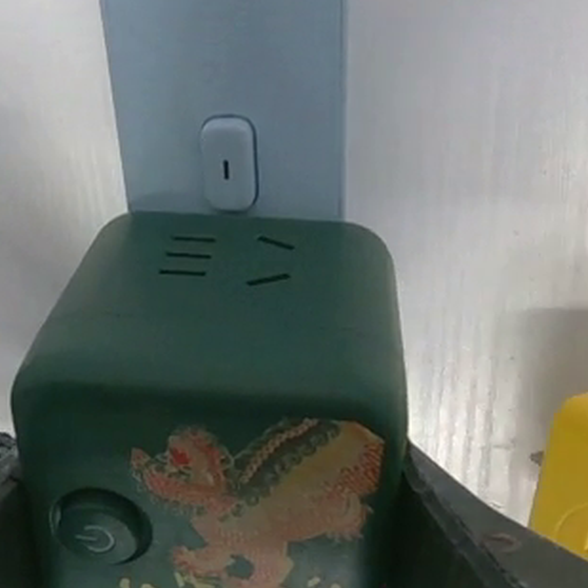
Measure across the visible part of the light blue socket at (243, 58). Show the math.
Actual span ≈ 4.0 cm
Edges: (107, 58), (345, 58)
Span in the image = 345 − 107 = 238 px
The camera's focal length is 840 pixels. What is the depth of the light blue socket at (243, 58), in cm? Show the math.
Distance from the camera = focal length × actual span / span in the image = 840 × 4.0 / 238 = 14.1 cm
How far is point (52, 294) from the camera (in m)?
0.246
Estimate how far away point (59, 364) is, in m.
0.111
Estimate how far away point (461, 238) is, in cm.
20.4
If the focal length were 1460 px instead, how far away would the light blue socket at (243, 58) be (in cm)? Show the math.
Distance from the camera = focal length × actual span / span in the image = 1460 × 4.0 / 238 = 24.5 cm
